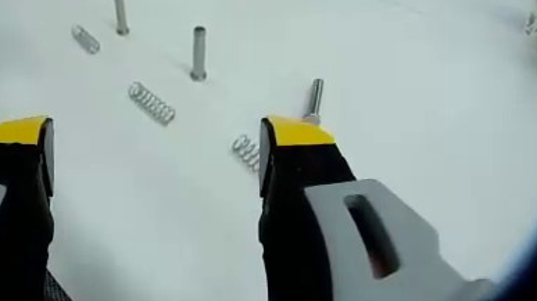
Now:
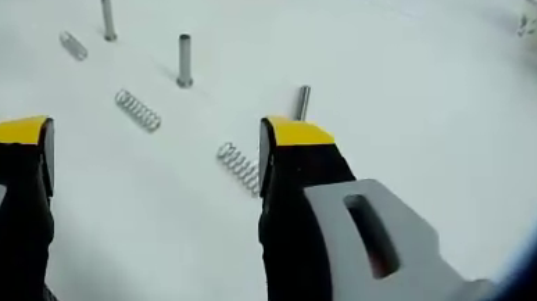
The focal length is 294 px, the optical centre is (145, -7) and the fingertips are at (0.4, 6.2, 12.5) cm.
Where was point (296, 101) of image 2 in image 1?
[310, 93]
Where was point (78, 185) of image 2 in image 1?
[83, 182]
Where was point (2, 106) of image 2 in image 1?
[10, 102]
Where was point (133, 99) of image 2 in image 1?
[147, 92]
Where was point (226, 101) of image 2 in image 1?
[239, 95]
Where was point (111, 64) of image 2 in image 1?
[124, 57]
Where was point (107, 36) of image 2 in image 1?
[119, 30]
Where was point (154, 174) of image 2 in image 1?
[167, 167]
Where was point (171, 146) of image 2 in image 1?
[183, 140]
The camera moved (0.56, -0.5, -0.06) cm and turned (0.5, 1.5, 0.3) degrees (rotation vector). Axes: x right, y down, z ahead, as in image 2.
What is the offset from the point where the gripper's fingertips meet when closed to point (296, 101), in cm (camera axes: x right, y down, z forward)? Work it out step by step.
Match in image 1: (310, 93)
Lens distortion: too large to triangulate
Estimated depth: about 25.4 cm
Right of the camera: about 15.2 cm
Down from the camera: about 10.9 cm
Offset = (right, down, depth) - fingertips = (15.2, 10.9, 25.4) - (0.4, 6.2, 12.5) = (14.8, 4.7, 12.9) cm
Is that point where the fingertips would close? no
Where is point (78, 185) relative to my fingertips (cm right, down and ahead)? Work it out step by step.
Match in image 1: (83, 182)
Lens distortion: too large to triangulate
Estimated depth: about 19.1 cm
Right of the camera: about -5.3 cm
Down from the camera: about 15.1 cm
Offset = (right, down, depth) - fingertips = (-5.3, 15.1, 19.1) - (0.4, 6.2, 12.5) = (-5.7, 8.9, 6.6) cm
Is that point where the fingertips would close? no
